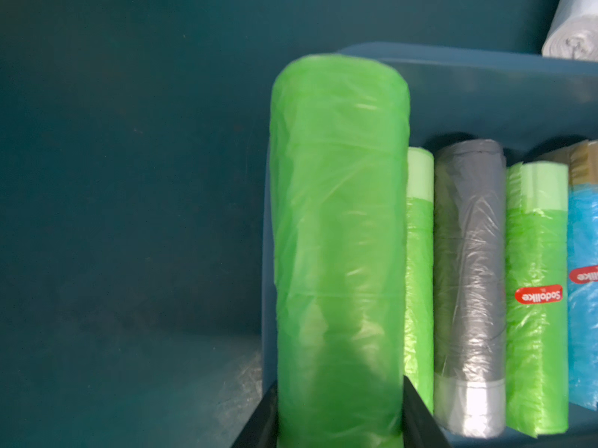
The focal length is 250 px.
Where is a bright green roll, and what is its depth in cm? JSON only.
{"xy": [339, 232], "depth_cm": 7.0}
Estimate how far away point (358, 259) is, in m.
0.070
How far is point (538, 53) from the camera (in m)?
0.200
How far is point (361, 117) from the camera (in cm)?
7.2
